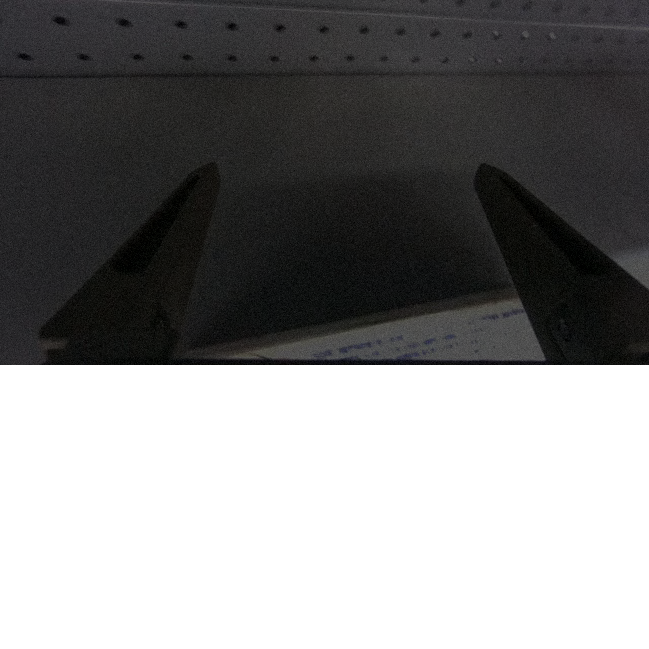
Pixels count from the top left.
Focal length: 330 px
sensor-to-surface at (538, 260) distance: 9.0 cm
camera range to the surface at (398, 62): 22.7 cm
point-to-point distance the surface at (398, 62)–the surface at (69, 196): 20.7 cm
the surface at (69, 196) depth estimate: 15.8 cm
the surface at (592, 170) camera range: 23.7 cm
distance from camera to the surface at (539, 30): 23.2 cm
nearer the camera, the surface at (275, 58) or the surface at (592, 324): the surface at (592, 324)
